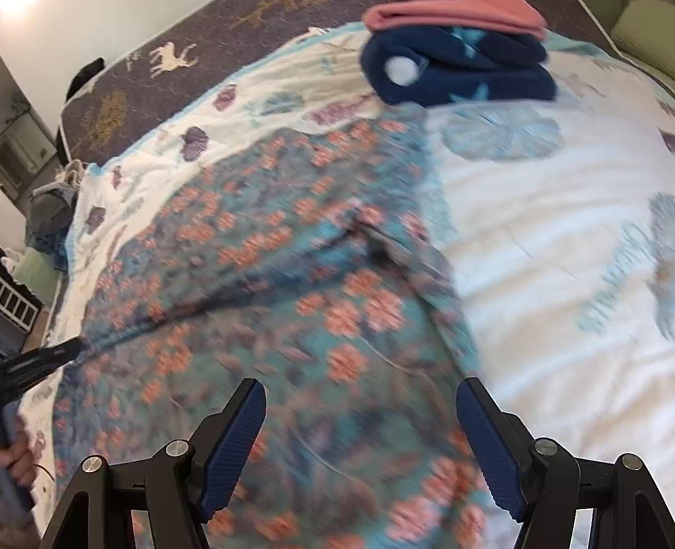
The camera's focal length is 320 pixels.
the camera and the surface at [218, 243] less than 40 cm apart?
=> yes
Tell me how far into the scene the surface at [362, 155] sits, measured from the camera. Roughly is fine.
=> 22 cm
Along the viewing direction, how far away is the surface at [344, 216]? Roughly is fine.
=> 18 cm
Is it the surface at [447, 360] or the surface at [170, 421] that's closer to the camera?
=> the surface at [447, 360]
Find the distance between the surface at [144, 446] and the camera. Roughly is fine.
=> 16 cm
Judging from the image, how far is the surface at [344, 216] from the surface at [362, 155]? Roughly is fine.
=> 7 cm
